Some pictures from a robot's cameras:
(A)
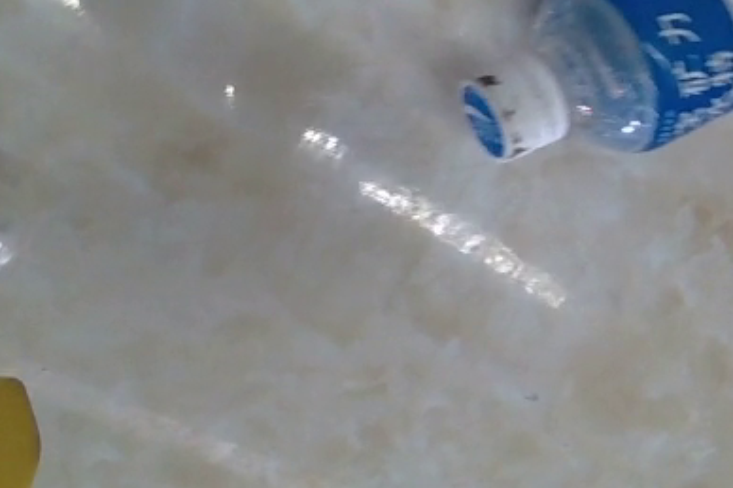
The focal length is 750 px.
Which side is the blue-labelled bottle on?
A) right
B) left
A

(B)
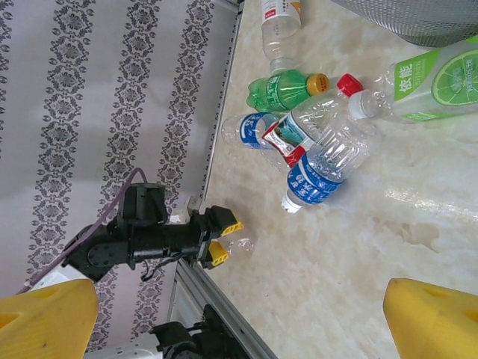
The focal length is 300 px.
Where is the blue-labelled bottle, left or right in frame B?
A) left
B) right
B

